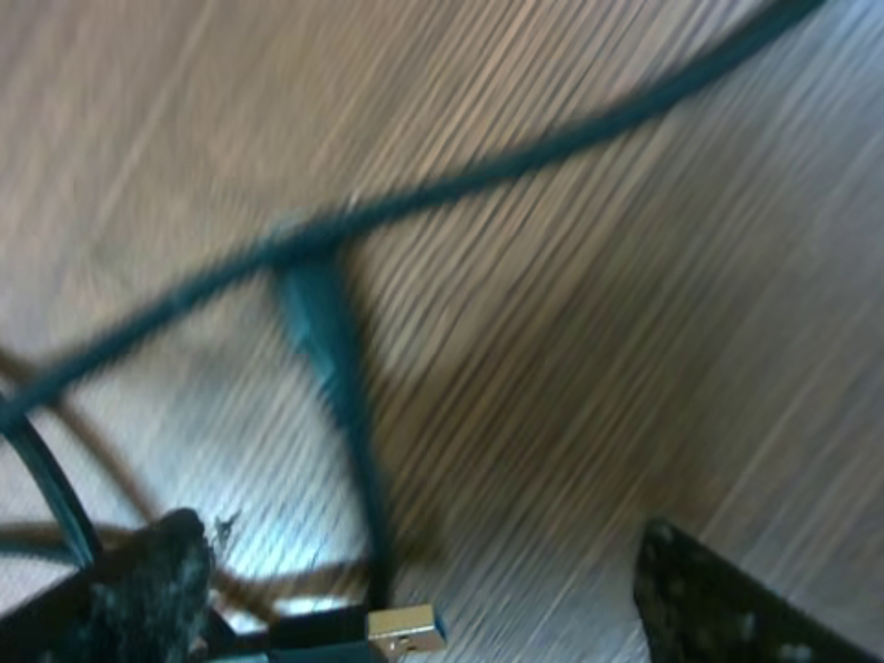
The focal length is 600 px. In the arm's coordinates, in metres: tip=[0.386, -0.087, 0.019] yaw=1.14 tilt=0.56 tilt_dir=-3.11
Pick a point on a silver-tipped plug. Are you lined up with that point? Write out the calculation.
Silver-tipped plug: at (411, 630)
Spot straight below the gripper: (462, 501)
Offset right in the image ≈ -0.007 m
Offset up in the image ≈ -0.022 m
Image right, in the arm's axes = (cos(yaw), sin(yaw)) = (cos(1.14), sin(1.14)) = (0.418, 0.909)
Image up, in the arm's axes = (-sin(yaw), cos(yaw)) = (-0.909, 0.418)
Move = offset right · image right + offset up · image up = -0.007 · (0.418, 0.909) + (-0.022) · (-0.909, 0.418) = (0.017, -0.016) m
New position = tip + move = (0.386, -0.087) + (0.017, -0.016) = (0.403, -0.103) m
Distance to move = √(0.017² + (-0.016)²) = 0.023 m
Lined up (within 0.02 m)? 0.023 ≥ 0.02, so no
